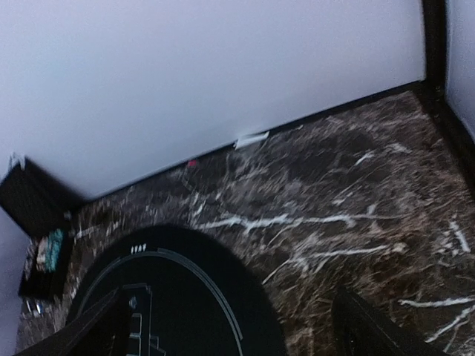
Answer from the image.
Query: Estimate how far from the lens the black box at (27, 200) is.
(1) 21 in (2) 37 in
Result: (1)
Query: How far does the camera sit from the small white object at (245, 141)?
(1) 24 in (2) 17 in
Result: (2)
